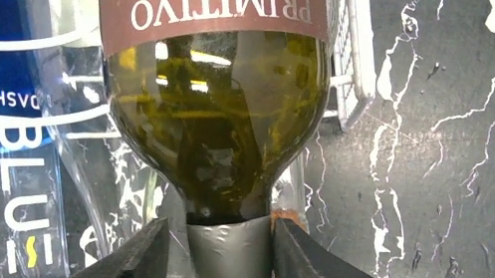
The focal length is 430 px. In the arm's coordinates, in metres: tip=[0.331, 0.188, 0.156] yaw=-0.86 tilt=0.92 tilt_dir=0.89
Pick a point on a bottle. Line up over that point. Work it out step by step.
Bottle: at (216, 108)
Where the gripper would land: (220, 227)
Gap right in the image: about 0.007 m
Gap up in the image: about 0.035 m
Image right, in the arm's axes = (cos(yaw), sin(yaw)) = (cos(-0.86), sin(-0.86)) = (0.652, -0.758)
Image up, in the arm's axes = (-sin(yaw), cos(yaw)) = (0.758, 0.652)
Move = gap right * image right + gap up * image up = 0.007 * (0.652, -0.758) + 0.035 * (0.758, 0.652) = (0.031, 0.018) m
New position = tip + move = (0.331, 0.188) + (0.031, 0.018) = (0.362, 0.206) m
Distance to move = sqrt(0.031^2 + 0.018^2) = 0.036 m
Already lined up (within 0.02 m)? 0.036 >= 0.02, so no
